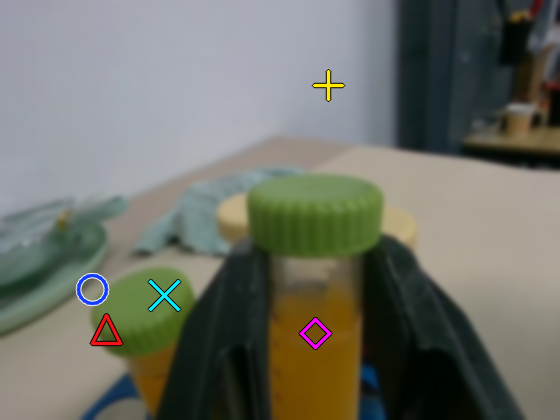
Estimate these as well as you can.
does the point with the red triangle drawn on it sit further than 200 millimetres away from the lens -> nope
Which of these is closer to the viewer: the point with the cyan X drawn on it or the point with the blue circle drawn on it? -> the point with the cyan X drawn on it
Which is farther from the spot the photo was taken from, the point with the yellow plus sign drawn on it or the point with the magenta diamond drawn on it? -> the point with the yellow plus sign drawn on it
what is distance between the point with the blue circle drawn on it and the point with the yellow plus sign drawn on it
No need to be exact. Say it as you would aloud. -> seven hundred one millimetres
